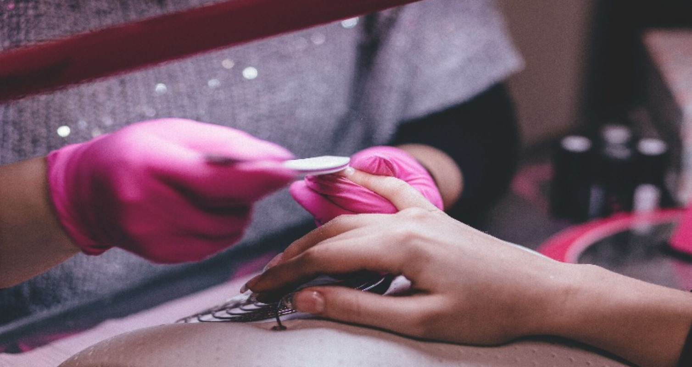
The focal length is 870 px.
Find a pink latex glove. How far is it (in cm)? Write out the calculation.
Position in the image: (163, 189)
Edges: (53, 199), (293, 174)
Span in the image = sqrt((293 - 53)^2 + (199 - 174)^2) = 241 px
Physical span ≈ 15.0 cm
Depth = focal length * physical span / span in the image = 870 * 15.0 / 241 = 54.1 cm
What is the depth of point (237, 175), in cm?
52.1
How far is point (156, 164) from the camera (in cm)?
52.9
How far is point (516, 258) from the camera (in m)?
0.64
